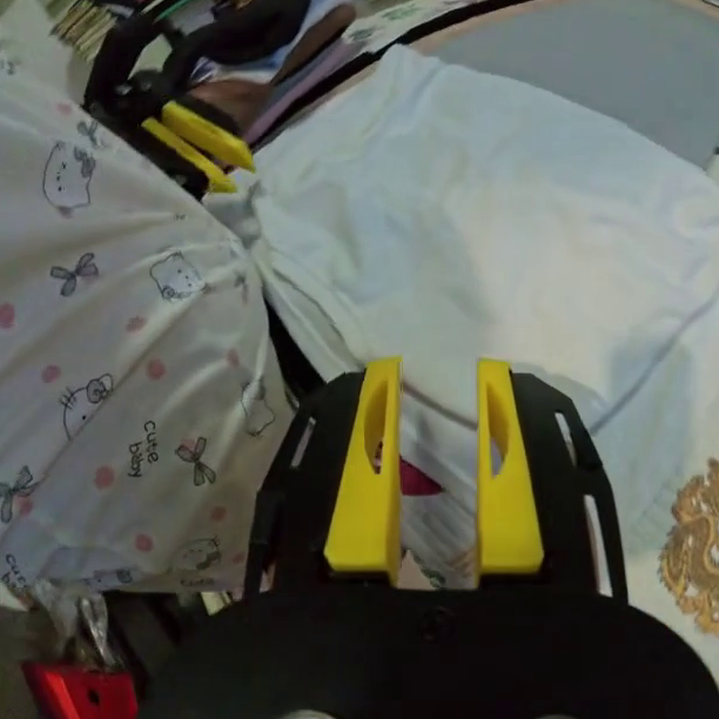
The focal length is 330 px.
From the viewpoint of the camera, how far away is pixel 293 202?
46.6 centimetres

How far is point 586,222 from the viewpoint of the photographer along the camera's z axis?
0.288 meters

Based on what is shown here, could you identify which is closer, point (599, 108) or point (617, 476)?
point (617, 476)

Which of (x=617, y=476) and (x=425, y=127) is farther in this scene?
(x=425, y=127)

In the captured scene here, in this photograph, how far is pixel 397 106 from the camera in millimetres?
461

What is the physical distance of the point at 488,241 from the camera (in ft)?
1.078

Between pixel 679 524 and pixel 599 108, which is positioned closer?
pixel 679 524

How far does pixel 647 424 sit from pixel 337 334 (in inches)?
13.27

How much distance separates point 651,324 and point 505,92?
42.2 cm

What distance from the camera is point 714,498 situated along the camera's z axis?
7.16 inches

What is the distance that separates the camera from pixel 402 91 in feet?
1.543

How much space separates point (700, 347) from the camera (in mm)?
222

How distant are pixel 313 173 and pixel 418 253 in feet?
0.809

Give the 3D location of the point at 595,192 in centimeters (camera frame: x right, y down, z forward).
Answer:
(25.9, -20.1, 29.2)

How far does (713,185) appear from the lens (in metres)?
0.229

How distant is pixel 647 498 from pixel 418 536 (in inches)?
9.60

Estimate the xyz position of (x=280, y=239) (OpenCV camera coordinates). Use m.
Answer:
(-0.114, -0.164, 0.449)

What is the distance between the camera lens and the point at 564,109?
0.345 m

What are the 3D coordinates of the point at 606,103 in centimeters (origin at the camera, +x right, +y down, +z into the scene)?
(37.4, -44.0, 35.4)

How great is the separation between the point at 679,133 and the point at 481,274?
0.465m

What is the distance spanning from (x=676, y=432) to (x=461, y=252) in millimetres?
298
